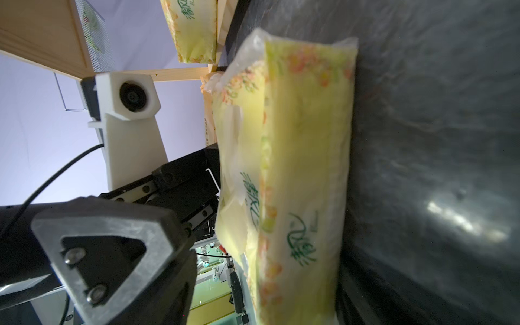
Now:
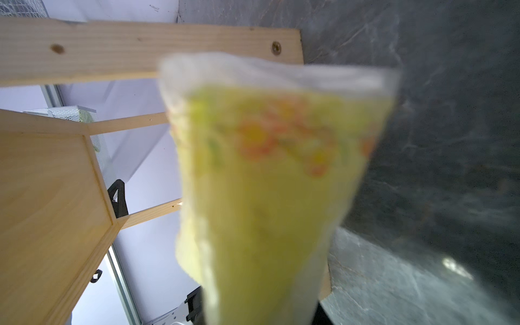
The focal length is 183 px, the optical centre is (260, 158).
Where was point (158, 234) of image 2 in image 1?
hidden
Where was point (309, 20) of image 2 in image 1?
out of view
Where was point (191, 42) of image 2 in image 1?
out of view
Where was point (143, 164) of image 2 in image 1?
hidden
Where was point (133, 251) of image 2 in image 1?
hidden
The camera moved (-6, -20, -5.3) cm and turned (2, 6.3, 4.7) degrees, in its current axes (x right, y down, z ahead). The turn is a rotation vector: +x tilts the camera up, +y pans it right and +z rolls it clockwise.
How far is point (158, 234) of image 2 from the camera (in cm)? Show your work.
Match in image 1: hidden, so can't triangulate
Depth by eye ≈ 72.8 cm
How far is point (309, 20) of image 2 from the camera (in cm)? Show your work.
Match in image 1: out of view, so can't triangulate
Depth by eye ≈ 10.3 cm
